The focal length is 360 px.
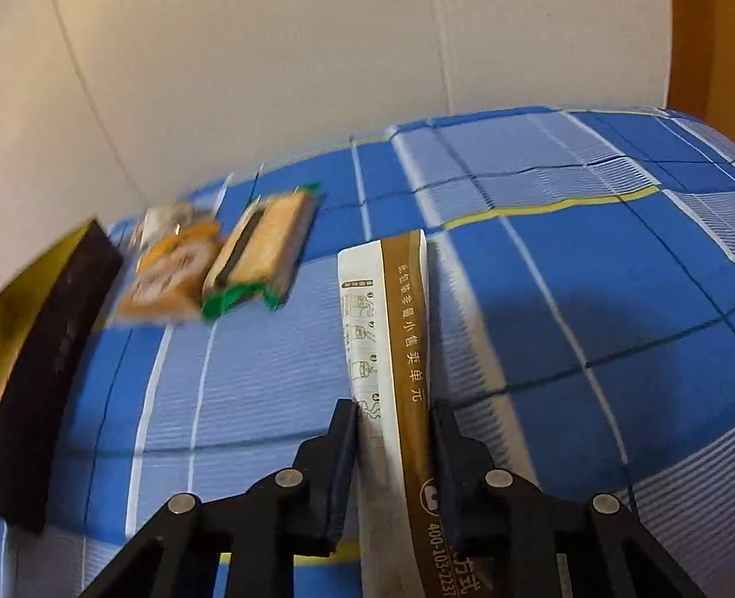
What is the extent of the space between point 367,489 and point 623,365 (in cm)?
11.3

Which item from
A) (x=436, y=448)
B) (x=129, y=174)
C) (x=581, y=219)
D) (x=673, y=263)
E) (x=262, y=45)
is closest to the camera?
(x=436, y=448)

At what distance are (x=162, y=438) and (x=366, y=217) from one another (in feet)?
0.585

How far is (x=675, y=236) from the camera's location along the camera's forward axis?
0.157 meters

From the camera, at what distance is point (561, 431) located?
11.0 cm

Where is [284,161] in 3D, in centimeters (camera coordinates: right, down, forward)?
(-8.4, -13.7, 33.3)

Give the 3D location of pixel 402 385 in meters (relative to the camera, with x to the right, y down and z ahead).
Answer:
(0.012, 0.030, 0.121)

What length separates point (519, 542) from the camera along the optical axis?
5.3 cm

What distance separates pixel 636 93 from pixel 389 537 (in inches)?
22.78

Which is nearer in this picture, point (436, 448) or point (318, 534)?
point (318, 534)

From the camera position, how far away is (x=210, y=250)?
0.221 m

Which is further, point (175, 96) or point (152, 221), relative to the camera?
point (175, 96)

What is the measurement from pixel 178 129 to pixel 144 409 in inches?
12.63

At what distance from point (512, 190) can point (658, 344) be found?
0.449ft

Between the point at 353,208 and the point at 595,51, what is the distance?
393mm

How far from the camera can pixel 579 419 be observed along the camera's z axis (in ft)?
0.364

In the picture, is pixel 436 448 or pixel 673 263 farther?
pixel 673 263

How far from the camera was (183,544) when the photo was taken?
5.2cm

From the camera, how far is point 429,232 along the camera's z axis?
204mm

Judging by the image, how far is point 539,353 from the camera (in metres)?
0.135

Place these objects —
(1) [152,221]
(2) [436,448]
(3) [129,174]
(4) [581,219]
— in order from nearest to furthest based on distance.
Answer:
(2) [436,448] < (4) [581,219] < (1) [152,221] < (3) [129,174]

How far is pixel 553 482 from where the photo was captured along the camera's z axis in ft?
0.325

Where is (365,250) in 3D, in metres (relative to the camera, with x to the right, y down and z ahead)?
(-0.001, -0.024, 0.178)
